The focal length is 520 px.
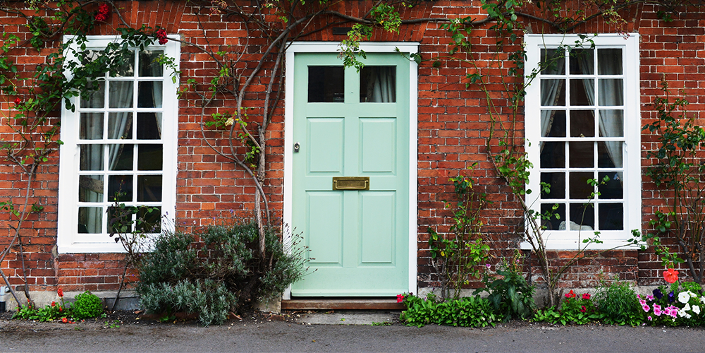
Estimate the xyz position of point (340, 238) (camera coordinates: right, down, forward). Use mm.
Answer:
(-115, 608, 5141)

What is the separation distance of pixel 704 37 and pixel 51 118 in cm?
644

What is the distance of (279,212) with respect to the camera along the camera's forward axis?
16.5 ft

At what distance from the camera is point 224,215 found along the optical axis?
5.03 meters

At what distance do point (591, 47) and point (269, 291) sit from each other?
3871 mm

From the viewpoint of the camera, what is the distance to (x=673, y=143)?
4.92 m

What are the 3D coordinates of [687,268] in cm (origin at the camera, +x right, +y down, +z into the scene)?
(326, 90, 508)

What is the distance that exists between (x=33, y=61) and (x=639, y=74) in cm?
592

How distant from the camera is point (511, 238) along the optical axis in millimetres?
5031

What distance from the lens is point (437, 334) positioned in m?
4.39

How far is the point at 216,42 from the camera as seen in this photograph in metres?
5.09

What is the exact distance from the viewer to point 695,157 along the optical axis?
16.6 feet

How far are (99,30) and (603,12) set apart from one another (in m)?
4.85

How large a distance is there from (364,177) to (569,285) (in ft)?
7.34

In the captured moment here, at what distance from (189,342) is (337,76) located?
2773mm

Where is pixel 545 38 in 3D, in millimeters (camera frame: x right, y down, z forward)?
(1884, -1347, 5098)

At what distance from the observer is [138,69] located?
17.0 ft

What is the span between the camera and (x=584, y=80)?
521 cm
